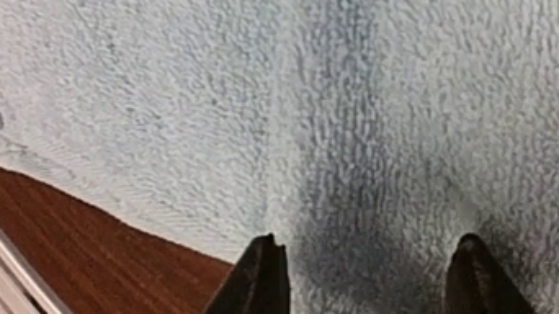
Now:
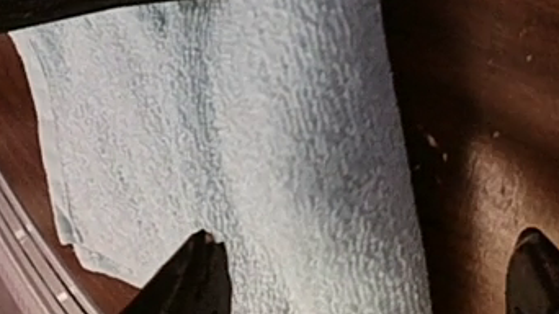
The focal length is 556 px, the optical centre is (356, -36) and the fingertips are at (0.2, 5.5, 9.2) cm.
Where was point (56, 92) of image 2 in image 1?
out of view
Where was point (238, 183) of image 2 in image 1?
[401, 61]
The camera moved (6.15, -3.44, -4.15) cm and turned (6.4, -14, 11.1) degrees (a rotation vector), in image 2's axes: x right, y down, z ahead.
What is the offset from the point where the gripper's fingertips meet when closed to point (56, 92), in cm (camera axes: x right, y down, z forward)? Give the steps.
In image 1: out of view, so can't triangulate
Depth ≈ 22.1 cm
Right of the camera ≈ -13.5 cm
Down from the camera ≈ 5.8 cm
From the fingertips = (right, down, depth) - fingertips = (-13.5, 5.8, 22.1) - (0.2, 5.5, 9.2) = (-13.7, 0.3, 12.9) cm
Would closing now pinch that exact spot? no
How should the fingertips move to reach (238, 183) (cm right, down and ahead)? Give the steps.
In image 1: (401, 61)
Lens distortion: significant, but it mostly cancels in the depth
With the camera's turn undone = (401, 61) rotated by (-6.4, 14, -11.1) degrees = (572, 109)
Parallax in x = 572 - 238 = 334 px
Pixels from centre = 572 - 356 = 216 px
Depth = (focal length × move right - pixels from centre × move ahead) / parallax = (556 × 6.15 - 216 × (-4.15)) / 334 = (3419.4 - (-896.4)) / 334 = 4315.8 / 334 = 12.9 cm
Right of the camera ≈ -2.9 cm
Down from the camera ≈ 5.5 cm
From the fingertips = (right, down, depth) - fingertips = (-2.9, 5.5, 12.9) - (0.2, 5.5, 9.2) = (-3.1, 0.0, 3.7) cm
Would closing now pinch that exact spot? no
